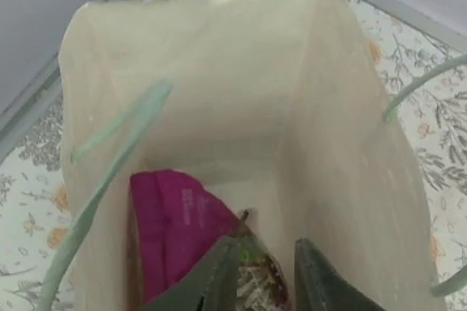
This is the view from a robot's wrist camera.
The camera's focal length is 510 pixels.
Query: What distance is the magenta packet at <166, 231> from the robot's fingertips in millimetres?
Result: 181
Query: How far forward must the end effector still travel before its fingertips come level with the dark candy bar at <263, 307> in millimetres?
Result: 72
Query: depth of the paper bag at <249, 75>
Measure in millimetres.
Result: 297
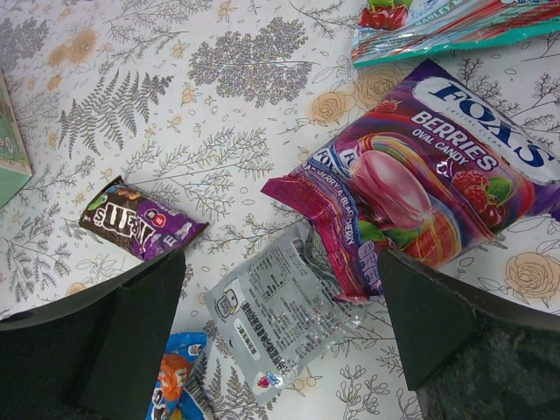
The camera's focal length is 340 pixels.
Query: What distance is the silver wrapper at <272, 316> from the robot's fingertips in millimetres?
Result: 97
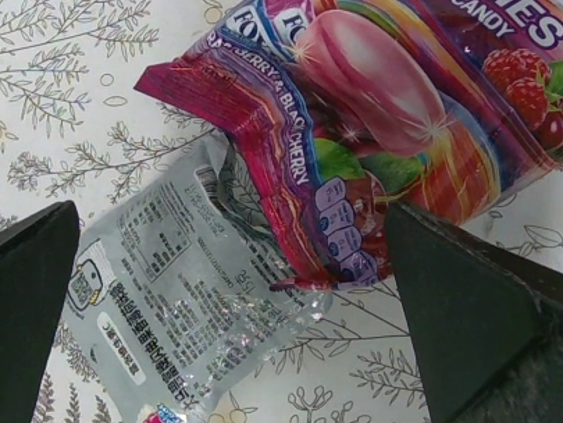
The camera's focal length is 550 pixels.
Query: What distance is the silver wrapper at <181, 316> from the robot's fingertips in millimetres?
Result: 72
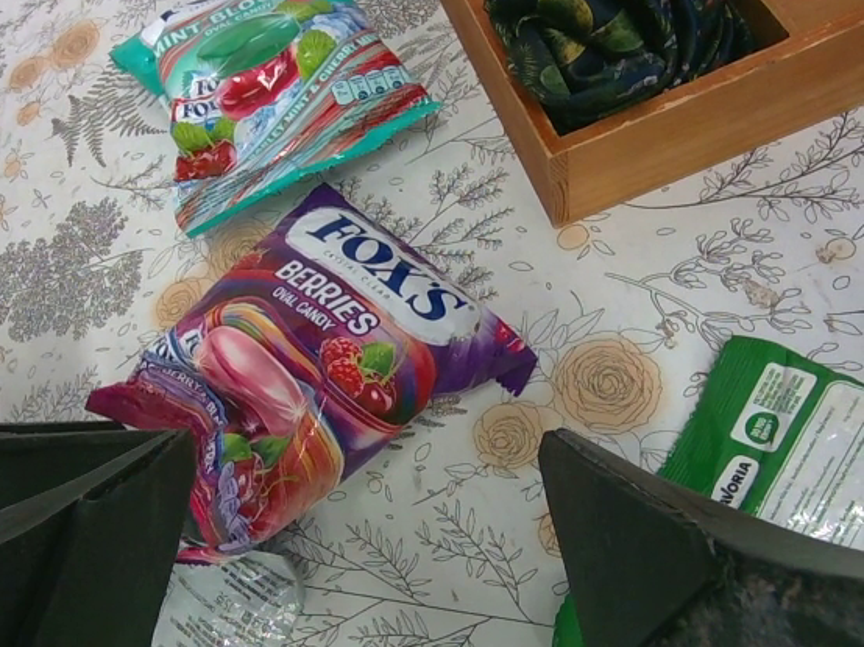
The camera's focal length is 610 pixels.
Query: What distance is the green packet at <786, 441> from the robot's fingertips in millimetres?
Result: 135
